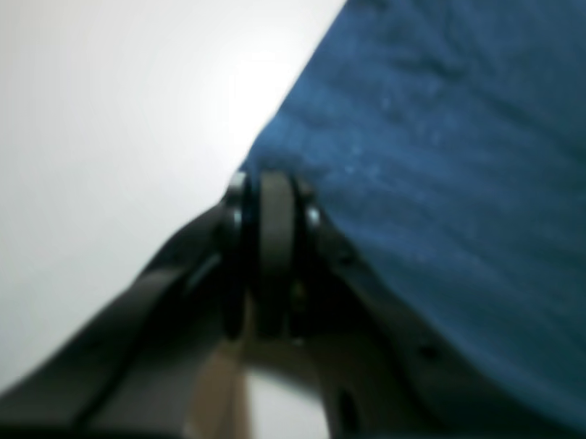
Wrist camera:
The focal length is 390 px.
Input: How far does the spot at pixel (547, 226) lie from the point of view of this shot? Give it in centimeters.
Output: 18.6 cm from the camera.
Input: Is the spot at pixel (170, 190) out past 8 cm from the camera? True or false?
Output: True.
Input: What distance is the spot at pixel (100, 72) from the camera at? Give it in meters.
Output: It's roughly 0.161 m from the lens.
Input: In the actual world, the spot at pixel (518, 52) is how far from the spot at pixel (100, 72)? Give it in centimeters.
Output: 19.6 cm or so.
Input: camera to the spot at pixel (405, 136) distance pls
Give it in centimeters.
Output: Roughly 18.5 cm from the viewpoint.
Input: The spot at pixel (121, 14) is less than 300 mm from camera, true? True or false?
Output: True.
